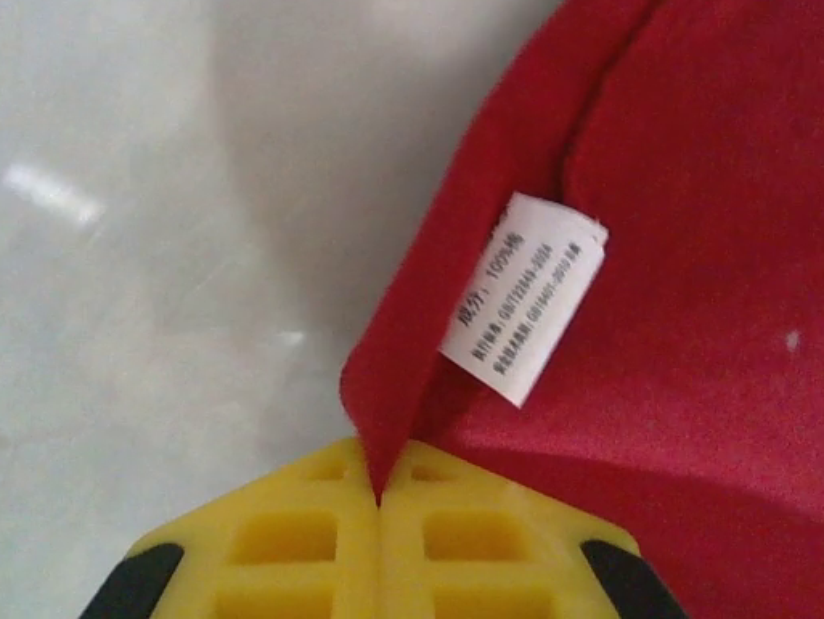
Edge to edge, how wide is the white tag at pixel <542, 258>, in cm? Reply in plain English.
Measured across, the white tag at pixel <542, 258> comes to 1.6 cm.

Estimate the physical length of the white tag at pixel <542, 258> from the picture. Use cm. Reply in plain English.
Lengthwise, the white tag at pixel <542, 258> comes in at around 2.9 cm.

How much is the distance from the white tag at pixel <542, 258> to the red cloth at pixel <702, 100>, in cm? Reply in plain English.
The Euclidean distance from the white tag at pixel <542, 258> to the red cloth at pixel <702, 100> measures 3.7 cm.

